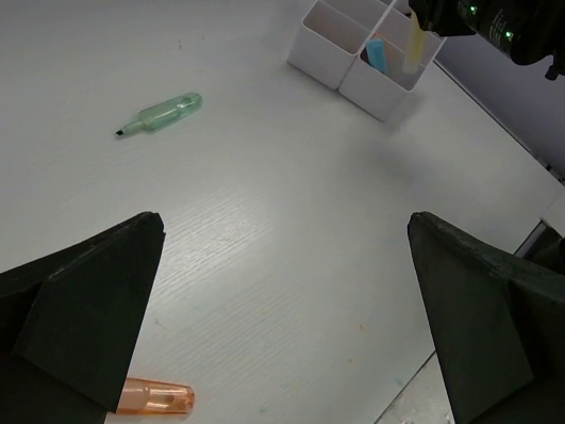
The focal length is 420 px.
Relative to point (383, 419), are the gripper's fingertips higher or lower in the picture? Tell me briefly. The gripper's fingertips are higher in the picture.
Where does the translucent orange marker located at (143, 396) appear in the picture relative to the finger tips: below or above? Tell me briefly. In the picture, the translucent orange marker located at (143, 396) is below the finger tips.
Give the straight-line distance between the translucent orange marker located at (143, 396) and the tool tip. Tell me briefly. The gap is 25.8 cm.
